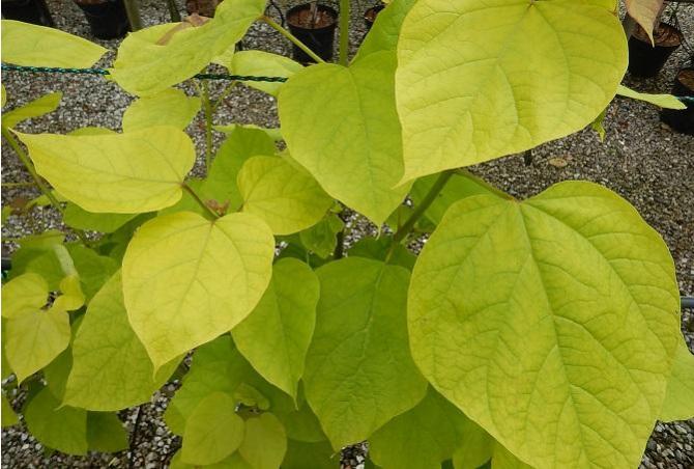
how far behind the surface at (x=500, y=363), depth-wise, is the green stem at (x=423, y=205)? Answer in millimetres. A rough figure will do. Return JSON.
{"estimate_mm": 165}
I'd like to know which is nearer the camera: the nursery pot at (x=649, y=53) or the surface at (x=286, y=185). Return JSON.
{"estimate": "surface at (x=286, y=185)"}
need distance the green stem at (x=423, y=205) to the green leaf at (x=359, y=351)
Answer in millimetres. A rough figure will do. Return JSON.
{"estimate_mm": 157}
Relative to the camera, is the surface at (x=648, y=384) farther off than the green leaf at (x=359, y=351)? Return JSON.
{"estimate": false}
